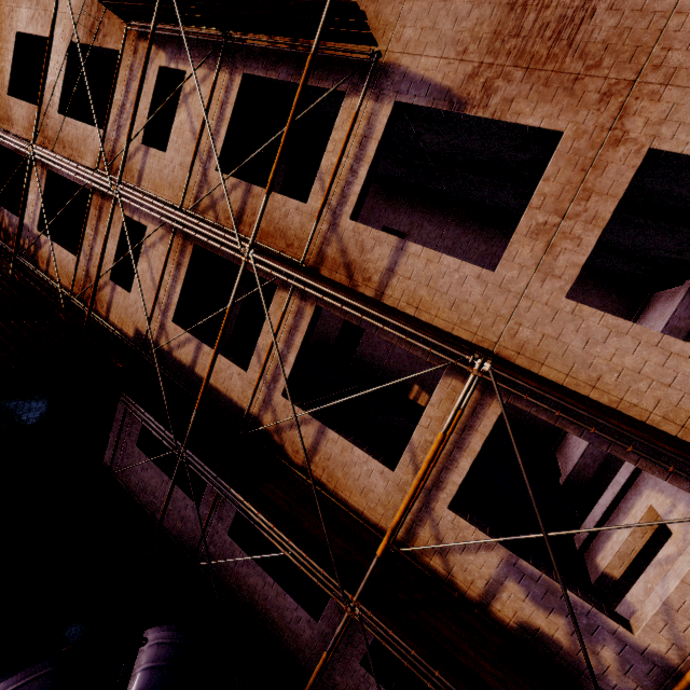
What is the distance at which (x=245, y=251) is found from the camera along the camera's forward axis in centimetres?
565

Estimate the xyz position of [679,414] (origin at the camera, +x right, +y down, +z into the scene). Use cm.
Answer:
(450, 94, 464)

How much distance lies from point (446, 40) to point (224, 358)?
7640 millimetres

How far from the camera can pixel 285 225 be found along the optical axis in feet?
24.5

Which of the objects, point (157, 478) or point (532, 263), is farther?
point (157, 478)

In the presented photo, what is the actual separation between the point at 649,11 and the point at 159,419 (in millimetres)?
10314

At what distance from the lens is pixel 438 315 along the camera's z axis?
605 centimetres

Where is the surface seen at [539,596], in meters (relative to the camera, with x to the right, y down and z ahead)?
(3.09, 4.00, 5.48)

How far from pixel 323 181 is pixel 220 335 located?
12.2 ft

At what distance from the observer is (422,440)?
6.26 metres

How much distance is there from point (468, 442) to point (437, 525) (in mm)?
1665

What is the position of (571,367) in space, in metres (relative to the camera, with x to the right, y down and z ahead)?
(3.41, 0.33, 5.18)

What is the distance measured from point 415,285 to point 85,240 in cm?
1091

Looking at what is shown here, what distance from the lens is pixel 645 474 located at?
7684 millimetres

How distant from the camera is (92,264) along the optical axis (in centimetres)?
1088

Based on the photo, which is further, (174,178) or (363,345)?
(363,345)

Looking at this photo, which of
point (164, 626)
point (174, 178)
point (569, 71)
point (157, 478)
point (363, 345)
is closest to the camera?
point (569, 71)

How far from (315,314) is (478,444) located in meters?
4.00

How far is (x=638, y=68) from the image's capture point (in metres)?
4.71

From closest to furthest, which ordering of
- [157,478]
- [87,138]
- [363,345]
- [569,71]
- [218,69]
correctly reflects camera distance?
[569,71]
[218,69]
[157,478]
[87,138]
[363,345]

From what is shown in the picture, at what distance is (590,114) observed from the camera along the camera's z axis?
16.3 feet

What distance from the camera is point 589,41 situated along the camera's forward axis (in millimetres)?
4949

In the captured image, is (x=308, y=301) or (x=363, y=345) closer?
(x=308, y=301)
